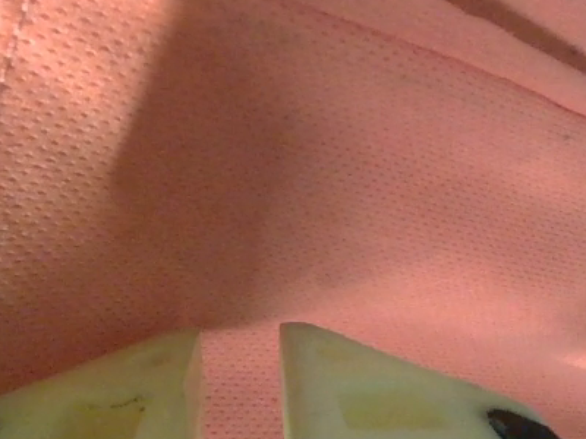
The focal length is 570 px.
Q1. Figure out if the end effector must move up or down in its own image frame to point at the fabric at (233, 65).
A. up
B. down
A1. A. up

Q2. Along the approach vector, what's the offset from the TCP to the fabric?
A2. 0.009 metres.

